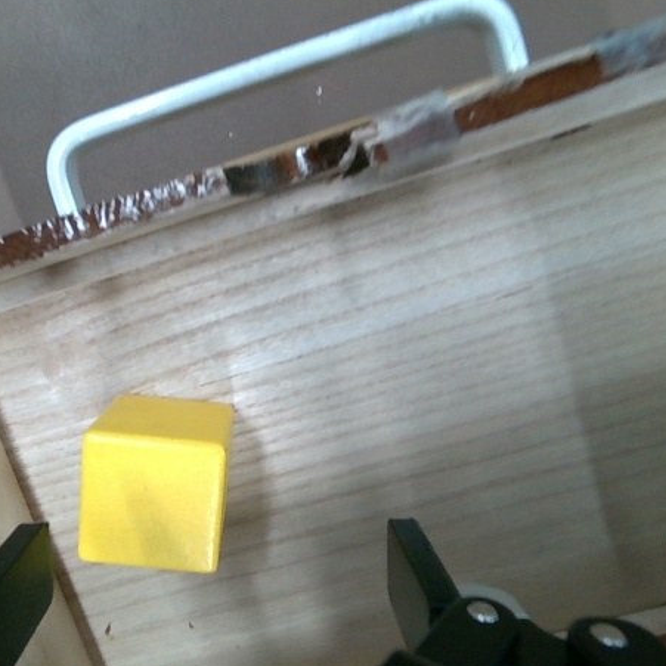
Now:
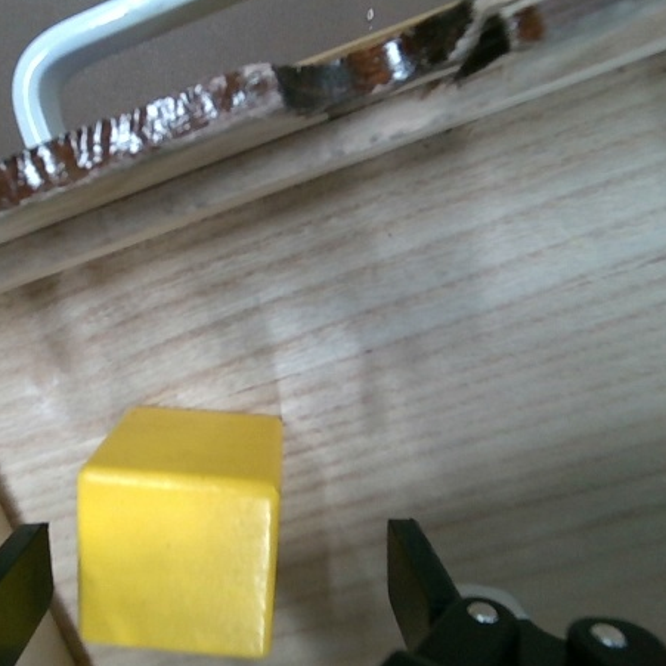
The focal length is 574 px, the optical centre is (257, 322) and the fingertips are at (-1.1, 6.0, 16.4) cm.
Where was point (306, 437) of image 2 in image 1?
[252, 421]
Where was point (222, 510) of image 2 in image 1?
[185, 463]
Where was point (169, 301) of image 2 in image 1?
[151, 315]
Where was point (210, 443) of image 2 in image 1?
[178, 419]
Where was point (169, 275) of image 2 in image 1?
[151, 295]
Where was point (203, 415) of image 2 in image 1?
[174, 401]
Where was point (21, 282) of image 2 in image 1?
[44, 298]
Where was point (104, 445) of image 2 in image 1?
[97, 421]
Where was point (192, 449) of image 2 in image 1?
[165, 423]
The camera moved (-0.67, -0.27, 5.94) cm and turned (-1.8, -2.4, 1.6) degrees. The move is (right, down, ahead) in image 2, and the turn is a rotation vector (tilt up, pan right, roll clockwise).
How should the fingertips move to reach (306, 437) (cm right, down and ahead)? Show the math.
In image 1: (252, 421)
Lens distortion: small
With the camera's turn undone = (252, 421) rotated by (1.8, 2.4, -1.6) degrees = (279, 402)
Shift in y = 402 − 437 = -35 px
Pixels from centre = 402 − 322 = 80 px
Depth = (focal length × move down − pixels from centre × move ahead) ÷ shift = (574 × (-0.27) − 80 × 5.94) ÷ (-35) = (-154.98 − 475.2) ÷ (-35) = -630.18 ÷ (-35) = 18.0 cm
Right of the camera = (x − centre x) × depth ÷ focal length = (306 − 257) × 18.0 ÷ 574 = 1.5 cm
Down from the camera = (y − centre y) × depth ÷ focal length = (437 − 322) × 18.0 ÷ 574 = 3.6 cm
From the fingertips = (right, down, depth) − fingertips = (1.5, 3.6, 18.0) − (-1.1, 6.0, 16.4) = (2.6, -2.4, 1.6) cm
Between the fingers? no
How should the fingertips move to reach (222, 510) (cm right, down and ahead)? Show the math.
In image 1: (185, 463)
Lens distortion: small
With the camera's turn undone = (185, 463) rotated by (1.8, 2.4, -1.6) degrees = (213, 445)
Shift in y = 445 − 510 = -65 px
Pixels from centre = 445 − 322 = 123 px
Depth = (focal length × move down − pixels from centre × move ahead) ÷ shift = (574 × (-0.27) − 123 × 5.94) ÷ (-65) = (-154.98 − 730.62) ÷ (-65) = -885.6 ÷ (-65) = 13.6 cm
Right of the camera = (x − centre x) × depth ÷ focal length = (222 − 257) × 13.6 ÷ 574 = -0.8 cm
Down from the camera = (y − centre y) × depth ÷ focal length = (510 − 322) × 13.6 ÷ 574 = 4.5 cm
From the fingertips = (right, down, depth) − fingertips = (-0.8, 4.5, 13.6) − (-1.1, 6.0, 16.4) = (0.3, -1.5, -2.8) cm
Between the fingers? no
